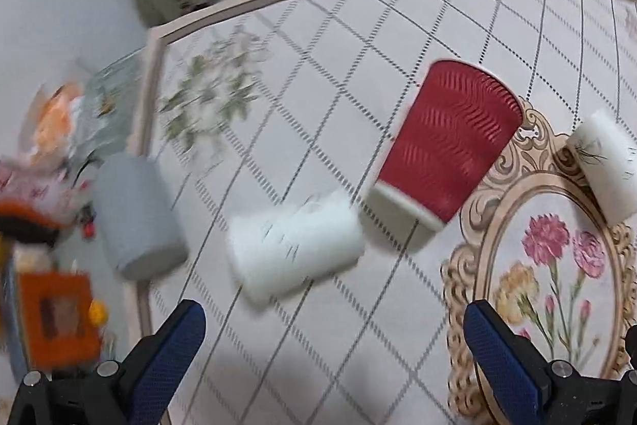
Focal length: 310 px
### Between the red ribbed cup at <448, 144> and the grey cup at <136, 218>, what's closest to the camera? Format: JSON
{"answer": "red ribbed cup"}

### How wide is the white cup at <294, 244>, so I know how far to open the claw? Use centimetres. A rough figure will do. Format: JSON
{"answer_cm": 6}

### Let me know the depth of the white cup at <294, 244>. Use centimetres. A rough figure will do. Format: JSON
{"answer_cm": 21}

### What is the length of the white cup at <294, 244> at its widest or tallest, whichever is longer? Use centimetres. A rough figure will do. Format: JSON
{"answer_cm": 10}

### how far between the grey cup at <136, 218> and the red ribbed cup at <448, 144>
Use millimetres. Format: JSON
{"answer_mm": 259}

